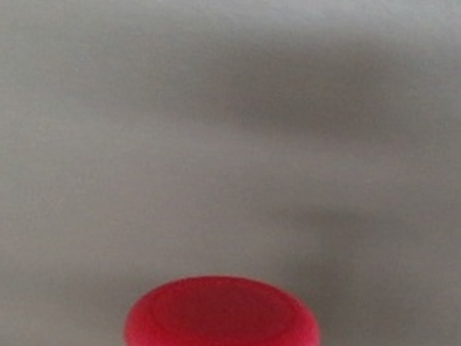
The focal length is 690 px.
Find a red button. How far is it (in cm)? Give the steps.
Position in the image: (221, 336)
Edges: (125, 338), (317, 338)
Size in the image = 317 - 125 = 192 px
Real size ≈ 3.8 cm
Distance = focal length · real size / size in the image = 690 · 3.8 / 192 = 13.7 cm
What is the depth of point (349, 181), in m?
0.267
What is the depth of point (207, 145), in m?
0.267
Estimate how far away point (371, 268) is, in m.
0.277
